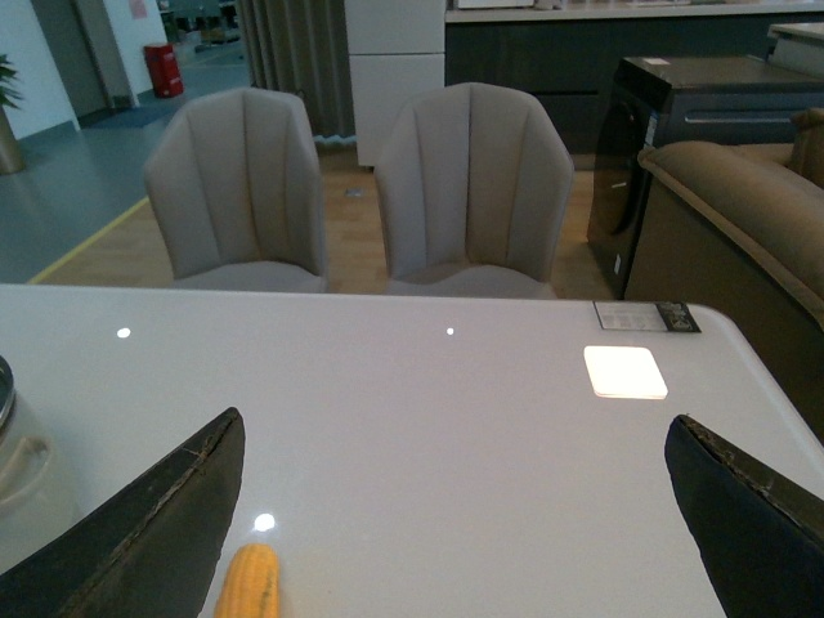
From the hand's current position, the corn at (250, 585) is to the left.
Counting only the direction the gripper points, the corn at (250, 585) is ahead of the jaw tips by 14.9 cm.
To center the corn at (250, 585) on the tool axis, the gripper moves 12.8 cm left and 29.1 cm down.
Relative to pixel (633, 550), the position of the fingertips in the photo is higher.
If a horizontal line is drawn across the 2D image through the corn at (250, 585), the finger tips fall above it.
